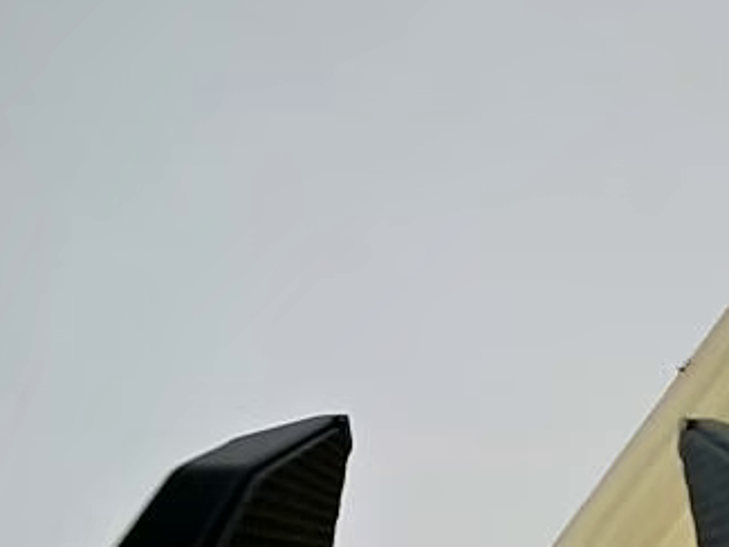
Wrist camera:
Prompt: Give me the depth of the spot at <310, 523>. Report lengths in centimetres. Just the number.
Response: 8

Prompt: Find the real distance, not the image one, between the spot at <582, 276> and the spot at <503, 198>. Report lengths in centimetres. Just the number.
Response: 12

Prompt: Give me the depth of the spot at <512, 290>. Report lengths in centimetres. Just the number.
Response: 75

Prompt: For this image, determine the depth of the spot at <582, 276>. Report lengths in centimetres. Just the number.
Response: 73

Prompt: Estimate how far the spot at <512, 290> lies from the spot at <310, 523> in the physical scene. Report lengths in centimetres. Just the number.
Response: 68

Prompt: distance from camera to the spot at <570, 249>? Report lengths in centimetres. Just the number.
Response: 73

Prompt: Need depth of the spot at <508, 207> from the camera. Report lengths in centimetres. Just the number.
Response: 75

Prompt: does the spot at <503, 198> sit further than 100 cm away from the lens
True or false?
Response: False.

